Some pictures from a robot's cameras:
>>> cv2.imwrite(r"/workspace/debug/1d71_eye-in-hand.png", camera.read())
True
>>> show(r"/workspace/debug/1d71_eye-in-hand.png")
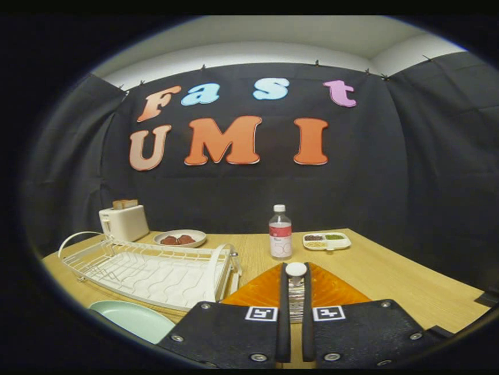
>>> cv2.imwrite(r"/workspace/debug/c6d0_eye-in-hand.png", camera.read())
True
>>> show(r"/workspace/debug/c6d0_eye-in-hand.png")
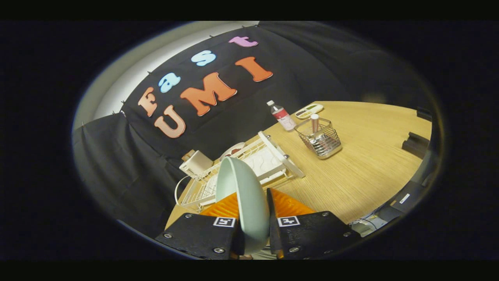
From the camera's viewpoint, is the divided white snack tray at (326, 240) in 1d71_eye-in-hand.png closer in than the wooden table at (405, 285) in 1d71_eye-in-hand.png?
no
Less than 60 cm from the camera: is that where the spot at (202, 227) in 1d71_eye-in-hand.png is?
no
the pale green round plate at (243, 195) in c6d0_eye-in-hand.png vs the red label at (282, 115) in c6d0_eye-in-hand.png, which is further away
the red label
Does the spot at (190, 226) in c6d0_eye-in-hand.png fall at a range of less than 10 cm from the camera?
yes
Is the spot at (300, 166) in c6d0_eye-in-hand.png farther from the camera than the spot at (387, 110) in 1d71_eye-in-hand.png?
no
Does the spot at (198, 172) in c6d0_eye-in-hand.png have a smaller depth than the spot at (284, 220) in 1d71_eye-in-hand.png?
no
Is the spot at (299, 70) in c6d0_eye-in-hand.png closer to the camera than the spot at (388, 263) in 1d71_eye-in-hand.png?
no
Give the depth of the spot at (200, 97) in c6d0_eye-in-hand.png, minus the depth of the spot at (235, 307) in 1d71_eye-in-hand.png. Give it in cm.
72.5 cm
